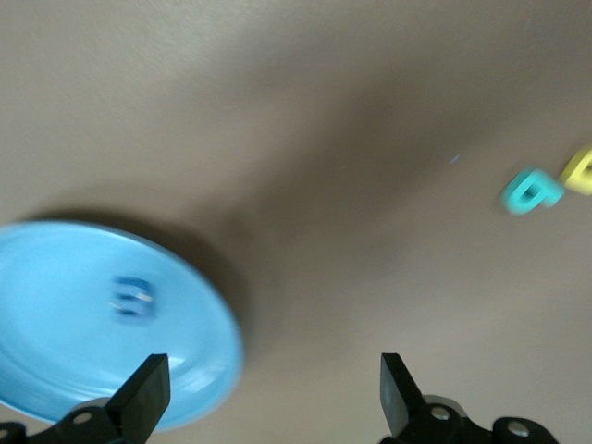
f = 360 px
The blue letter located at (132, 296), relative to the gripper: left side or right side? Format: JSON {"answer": "left"}
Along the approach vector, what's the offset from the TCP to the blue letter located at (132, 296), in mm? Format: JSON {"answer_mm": 82}
